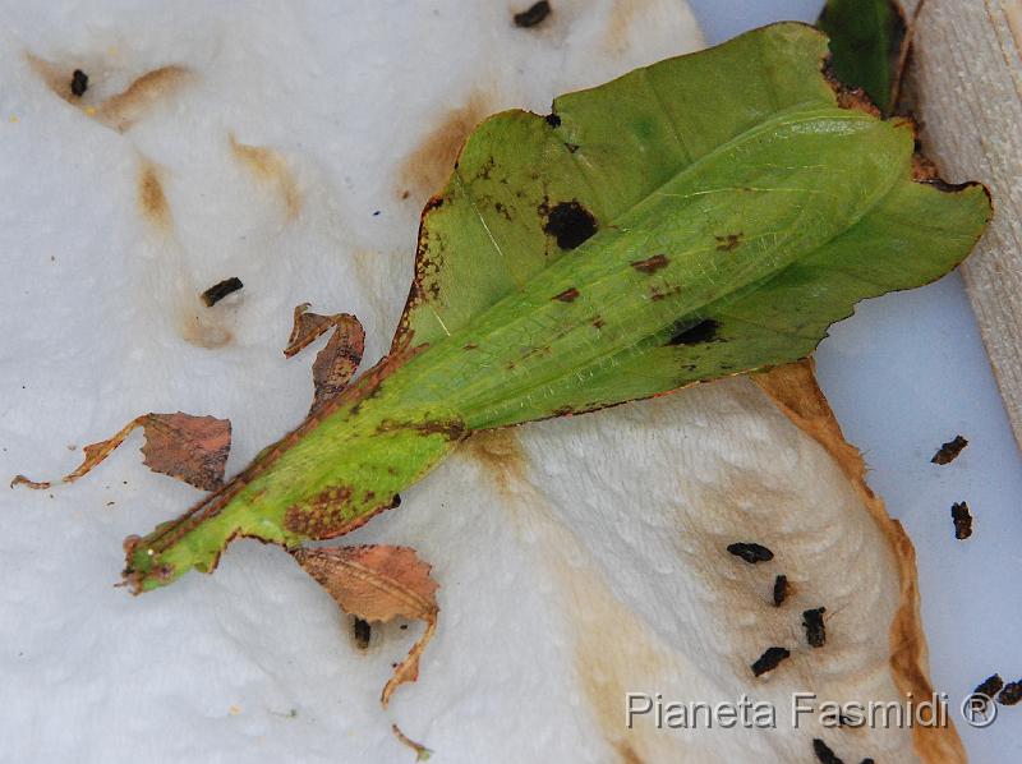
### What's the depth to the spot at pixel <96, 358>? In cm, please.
approx. 18.8 centimetres

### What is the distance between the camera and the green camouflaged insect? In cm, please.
approx. 17.1 centimetres

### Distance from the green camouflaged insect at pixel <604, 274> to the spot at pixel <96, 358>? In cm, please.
approx. 5.8 centimetres

